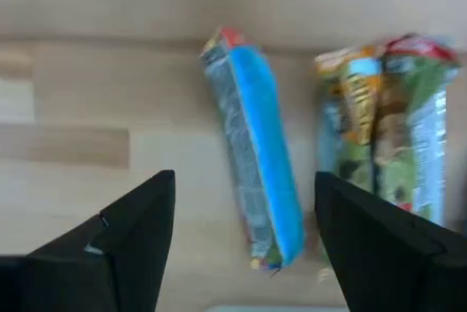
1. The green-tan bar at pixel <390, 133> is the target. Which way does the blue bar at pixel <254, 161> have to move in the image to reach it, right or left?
right
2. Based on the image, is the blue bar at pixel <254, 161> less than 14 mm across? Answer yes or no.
No
